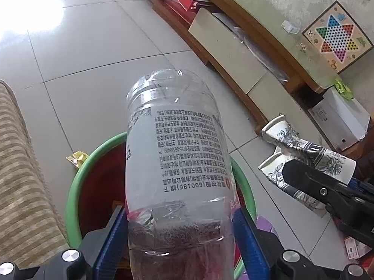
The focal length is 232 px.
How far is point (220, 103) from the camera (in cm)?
105.4
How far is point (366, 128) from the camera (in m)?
0.738
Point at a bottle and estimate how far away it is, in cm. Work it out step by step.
Location: (177, 187)
Edges: (129, 226), (231, 221)
Apparent size = √((231 − 129)² + (226 − 221)²) = 102 px
Physical size ≈ 4.4 cm
Depth = focal length × physical size ÷ apparent size = 232 × 4.4 ÷ 102 = 10.0 cm
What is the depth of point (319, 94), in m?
0.829
